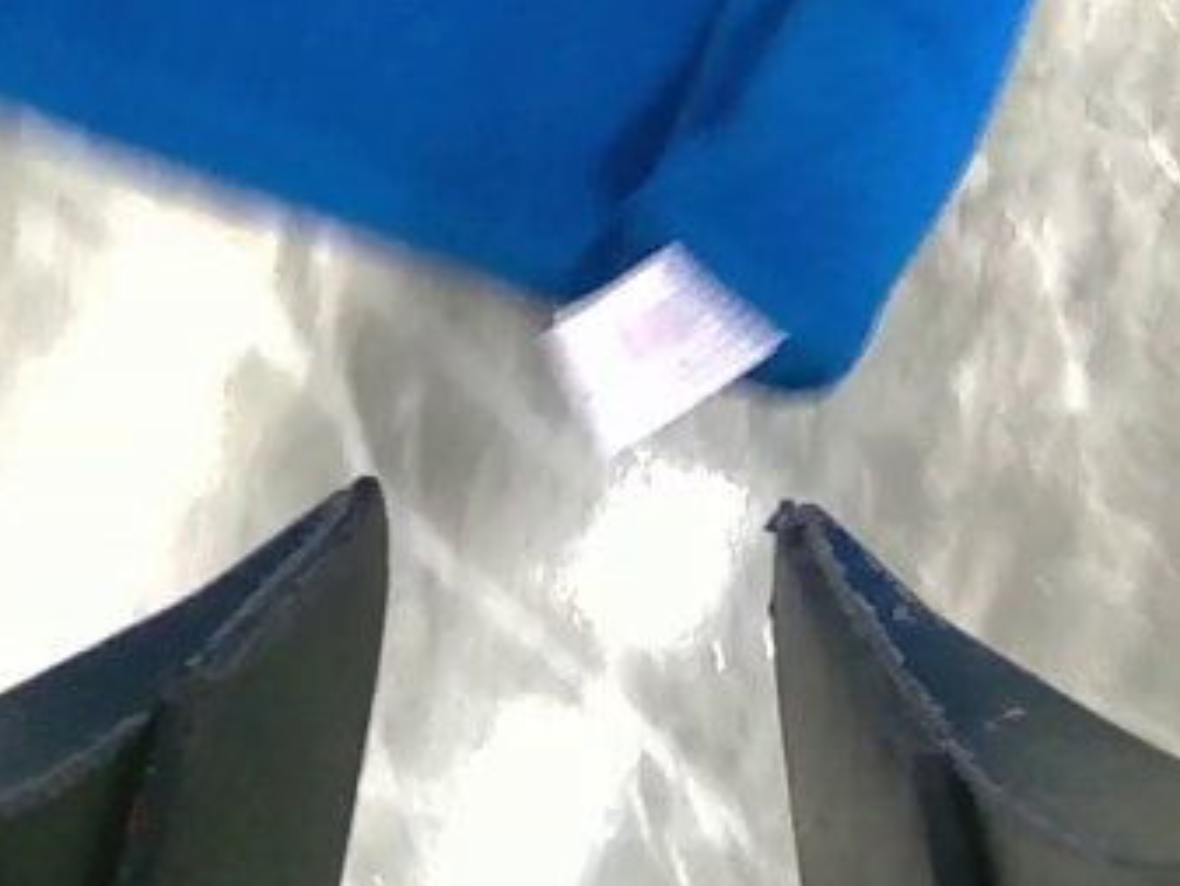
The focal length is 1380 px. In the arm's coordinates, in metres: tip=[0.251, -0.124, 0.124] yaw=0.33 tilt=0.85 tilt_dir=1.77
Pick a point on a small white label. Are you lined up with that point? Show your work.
Small white label: at (656, 341)
Going straight down, the gripper lands at: (515, 433)
Offset right in the picture ≈ 0.021 m
Offset up in the picture ≈ 0.018 m
Picture right, in the arm's axes = (cos(yaw), sin(yaw)) = (cos(0.33), sin(0.33)) = (0.946, 0.324)
Picture up, in the arm's axes = (-sin(yaw), cos(yaw)) = (-0.324, 0.946)
Move = offset right × picture right + offset up × picture up = 0.021 × (0.946, 0.324) + 0.018 × (-0.324, 0.946) = (0.014, 0.024) m
Goal = tip + move = (0.251, -0.124) + (0.014, 0.024) = (0.265, -0.100) m
Length of the move = √(0.014² + 0.024²) = 0.028 m
Lined up (within 0.02 m)? 0.028 ≥ 0.02, so no
